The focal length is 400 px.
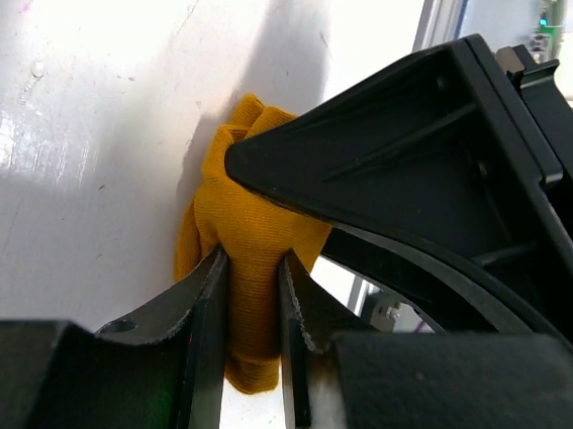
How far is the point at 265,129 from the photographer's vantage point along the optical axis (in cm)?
14.4

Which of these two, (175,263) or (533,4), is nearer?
(175,263)

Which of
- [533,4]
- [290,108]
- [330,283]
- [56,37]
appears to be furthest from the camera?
[533,4]

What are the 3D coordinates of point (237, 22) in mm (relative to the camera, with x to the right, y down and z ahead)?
(-18, -72, 146)

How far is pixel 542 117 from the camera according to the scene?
0.365 ft

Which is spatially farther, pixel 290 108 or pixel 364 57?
pixel 364 57

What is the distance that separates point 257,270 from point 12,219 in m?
0.066

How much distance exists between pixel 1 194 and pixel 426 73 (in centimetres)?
12.4

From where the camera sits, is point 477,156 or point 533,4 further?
point 533,4

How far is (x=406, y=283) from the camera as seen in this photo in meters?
0.160

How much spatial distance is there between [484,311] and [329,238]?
74 millimetres

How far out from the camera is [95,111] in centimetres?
11.0

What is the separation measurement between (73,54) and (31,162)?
31 millimetres

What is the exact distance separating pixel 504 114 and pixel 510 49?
2.6cm

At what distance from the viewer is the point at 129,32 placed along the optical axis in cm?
11.3

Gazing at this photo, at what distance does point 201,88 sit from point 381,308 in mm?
261

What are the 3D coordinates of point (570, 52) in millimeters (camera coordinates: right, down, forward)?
(615, -351, 865)

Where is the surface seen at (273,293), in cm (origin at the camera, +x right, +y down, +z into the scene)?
(-0.3, 1.9, 9.7)

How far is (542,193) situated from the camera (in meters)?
0.096

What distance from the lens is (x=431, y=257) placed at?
10.4 centimetres

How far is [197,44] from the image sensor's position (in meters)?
0.133

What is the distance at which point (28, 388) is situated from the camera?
0.101ft

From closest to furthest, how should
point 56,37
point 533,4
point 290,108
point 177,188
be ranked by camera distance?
1. point 56,37
2. point 177,188
3. point 290,108
4. point 533,4
